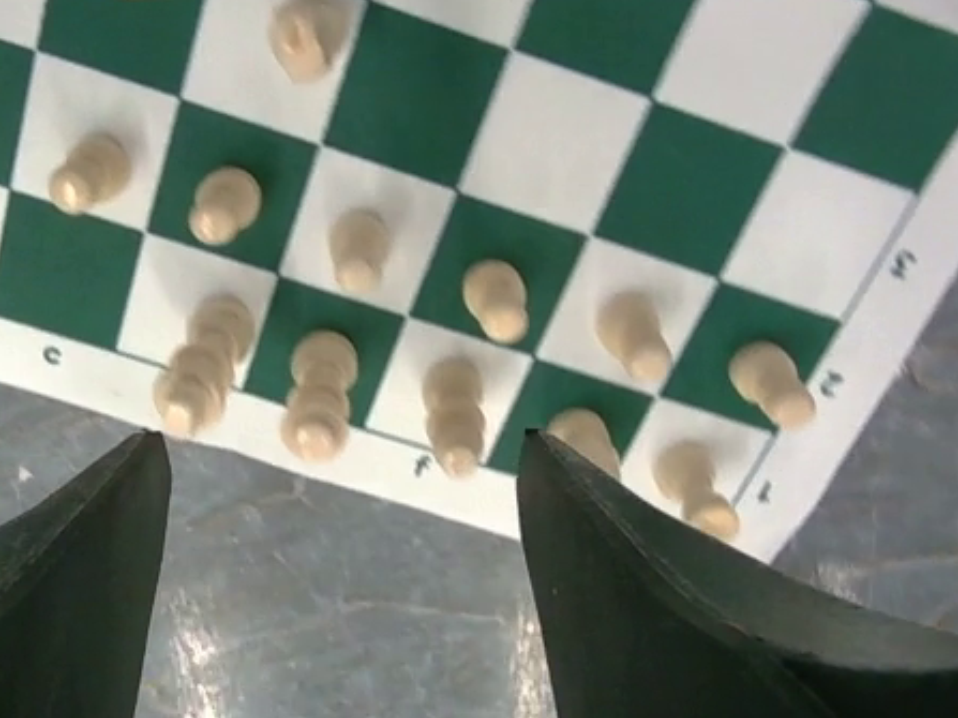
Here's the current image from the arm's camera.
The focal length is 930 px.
Query: Does the end effector have to travel left to line up with the thin green-and-white checkered board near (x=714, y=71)? Format: JSON
Result: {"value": false}
Query: Determine if the end effector, advanced 0.067 m along its pointing direction, would still be short of the thin green-and-white checkered board. Format: JSON
Result: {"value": true}
